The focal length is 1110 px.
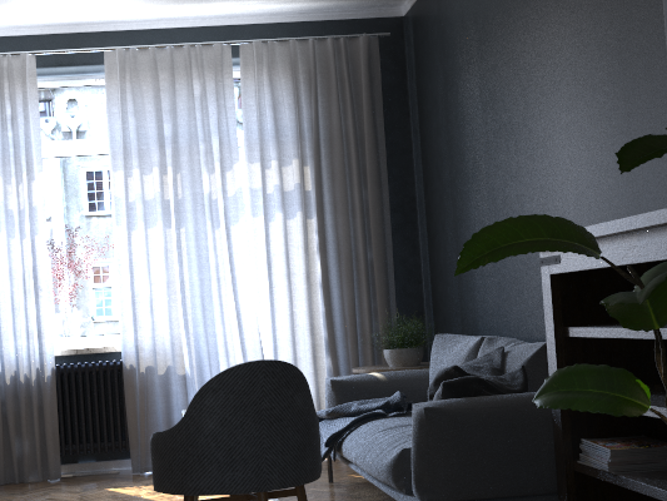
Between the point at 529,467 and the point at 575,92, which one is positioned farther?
the point at 575,92

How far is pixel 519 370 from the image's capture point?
4539 mm

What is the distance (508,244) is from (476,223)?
14.0ft

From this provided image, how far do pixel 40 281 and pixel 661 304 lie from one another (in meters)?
5.70

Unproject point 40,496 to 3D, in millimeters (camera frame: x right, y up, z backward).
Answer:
(-1711, -1439, -6328)

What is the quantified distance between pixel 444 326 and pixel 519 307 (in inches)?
58.6

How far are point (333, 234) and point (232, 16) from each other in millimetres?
1629

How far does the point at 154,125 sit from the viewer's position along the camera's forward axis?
23.8 feet

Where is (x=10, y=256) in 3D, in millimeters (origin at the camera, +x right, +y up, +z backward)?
(-2076, -34, -7000)

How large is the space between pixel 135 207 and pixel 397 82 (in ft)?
6.56

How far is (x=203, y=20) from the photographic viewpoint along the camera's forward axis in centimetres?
750

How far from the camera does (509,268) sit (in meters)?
5.82

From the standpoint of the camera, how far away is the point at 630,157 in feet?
7.00

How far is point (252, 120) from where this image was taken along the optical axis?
735 cm

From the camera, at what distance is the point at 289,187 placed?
732cm

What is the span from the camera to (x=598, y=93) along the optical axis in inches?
181

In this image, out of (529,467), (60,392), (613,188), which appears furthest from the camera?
(60,392)

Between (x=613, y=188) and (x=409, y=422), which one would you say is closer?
(x=613, y=188)

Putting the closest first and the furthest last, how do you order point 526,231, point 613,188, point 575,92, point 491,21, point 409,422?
point 526,231 → point 613,188 → point 575,92 → point 409,422 → point 491,21

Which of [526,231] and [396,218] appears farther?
[396,218]

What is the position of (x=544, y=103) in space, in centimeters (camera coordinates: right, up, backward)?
(96, 67, -520)

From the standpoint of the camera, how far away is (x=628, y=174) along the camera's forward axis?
4.37m

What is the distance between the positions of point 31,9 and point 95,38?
561 millimetres
